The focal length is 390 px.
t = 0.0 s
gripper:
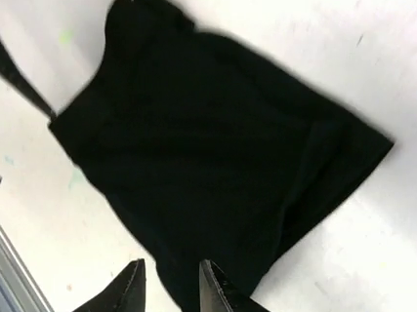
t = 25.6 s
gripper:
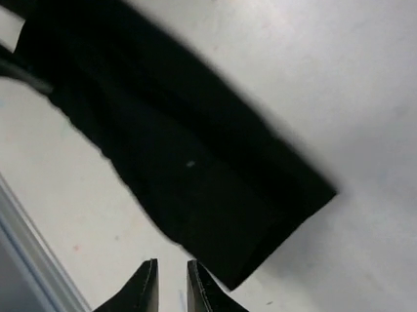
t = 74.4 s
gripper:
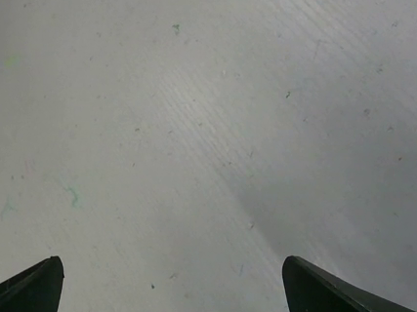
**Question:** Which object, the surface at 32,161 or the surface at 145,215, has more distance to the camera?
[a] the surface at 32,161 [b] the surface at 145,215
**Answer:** a

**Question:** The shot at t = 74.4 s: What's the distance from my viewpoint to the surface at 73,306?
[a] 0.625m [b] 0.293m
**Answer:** b

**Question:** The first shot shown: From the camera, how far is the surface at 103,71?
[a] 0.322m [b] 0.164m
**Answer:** a

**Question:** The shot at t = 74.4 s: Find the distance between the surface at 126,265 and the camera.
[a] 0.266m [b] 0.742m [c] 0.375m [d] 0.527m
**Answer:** a

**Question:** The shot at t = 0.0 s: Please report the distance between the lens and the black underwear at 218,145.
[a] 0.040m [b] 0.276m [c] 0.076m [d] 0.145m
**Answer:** b

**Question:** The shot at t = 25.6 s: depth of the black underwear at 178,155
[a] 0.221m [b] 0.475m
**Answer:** a

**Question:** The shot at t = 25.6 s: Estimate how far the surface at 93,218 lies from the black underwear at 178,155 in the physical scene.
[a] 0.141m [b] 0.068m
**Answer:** a

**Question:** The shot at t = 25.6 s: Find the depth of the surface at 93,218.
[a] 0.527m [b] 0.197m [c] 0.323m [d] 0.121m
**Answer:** c

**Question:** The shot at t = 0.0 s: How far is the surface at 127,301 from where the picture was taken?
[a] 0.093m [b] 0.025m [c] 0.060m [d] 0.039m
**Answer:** a

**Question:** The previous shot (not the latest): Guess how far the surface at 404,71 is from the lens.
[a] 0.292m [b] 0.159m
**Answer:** b

